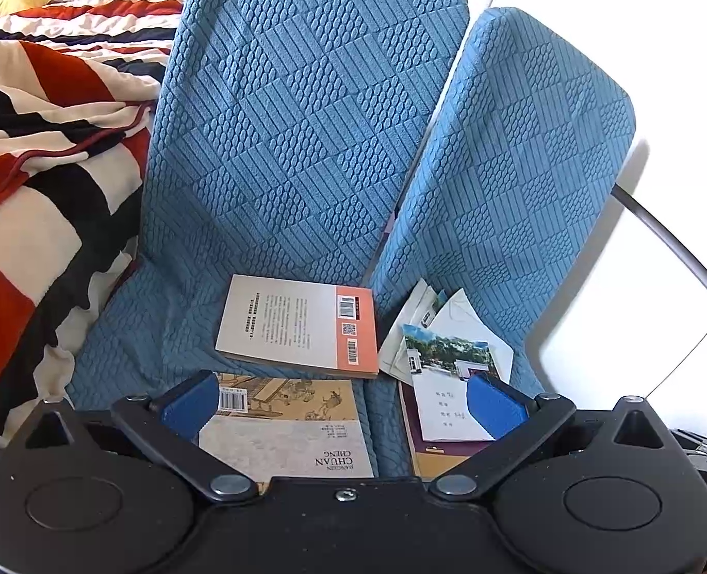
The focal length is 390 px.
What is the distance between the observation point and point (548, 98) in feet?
1.461

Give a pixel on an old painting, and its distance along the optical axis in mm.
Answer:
(291,428), 405 mm

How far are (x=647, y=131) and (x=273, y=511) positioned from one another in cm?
84.8

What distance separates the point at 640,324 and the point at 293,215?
626 mm

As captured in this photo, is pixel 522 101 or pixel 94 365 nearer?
pixel 94 365

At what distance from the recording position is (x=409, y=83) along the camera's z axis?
1.429 ft

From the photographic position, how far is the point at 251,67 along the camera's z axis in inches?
16.10

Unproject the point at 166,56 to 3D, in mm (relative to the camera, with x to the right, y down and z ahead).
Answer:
(-379, -469, 612)

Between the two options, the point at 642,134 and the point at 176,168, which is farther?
the point at 642,134

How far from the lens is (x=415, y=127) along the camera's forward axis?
466 millimetres

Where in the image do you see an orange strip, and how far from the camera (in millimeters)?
(357,331), 534 millimeters

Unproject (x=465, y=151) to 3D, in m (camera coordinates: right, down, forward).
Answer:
(0.149, -0.179, 0.472)

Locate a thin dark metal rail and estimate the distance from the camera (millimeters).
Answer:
[672, 243], 499 millimeters

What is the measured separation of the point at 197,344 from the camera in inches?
17.65

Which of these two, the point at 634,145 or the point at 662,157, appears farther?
the point at 634,145

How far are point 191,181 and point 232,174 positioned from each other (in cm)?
6.1

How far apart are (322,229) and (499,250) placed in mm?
280

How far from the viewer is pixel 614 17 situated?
591 mm

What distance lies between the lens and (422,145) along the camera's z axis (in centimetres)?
48.3

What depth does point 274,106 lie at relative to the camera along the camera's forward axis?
441 millimetres

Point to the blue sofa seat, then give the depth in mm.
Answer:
(151, 326), 439 mm
